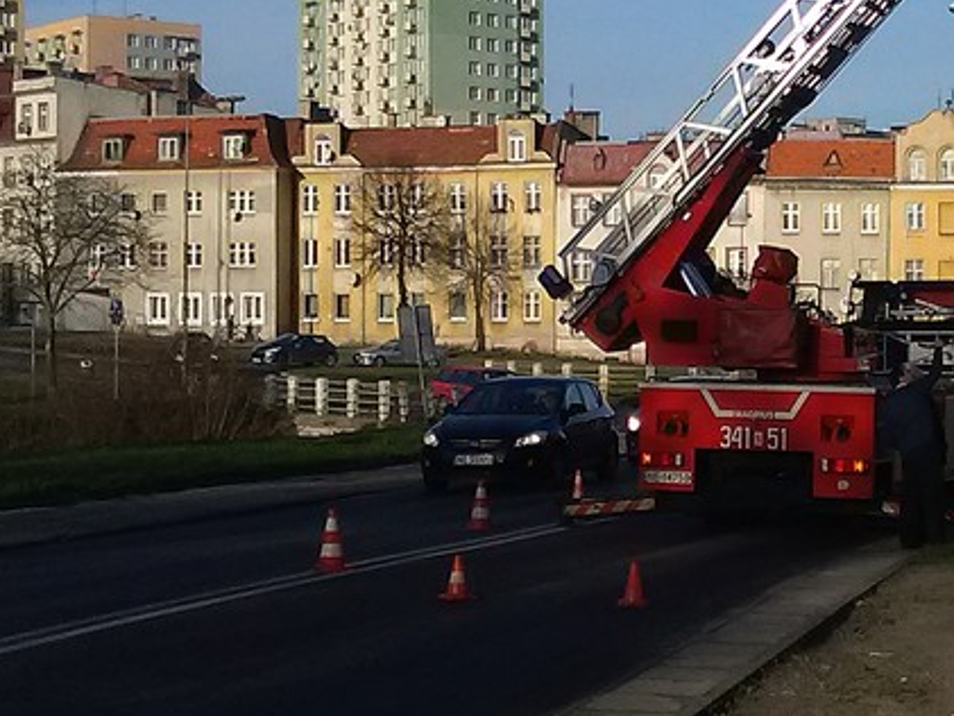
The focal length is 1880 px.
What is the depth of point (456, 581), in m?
13.727
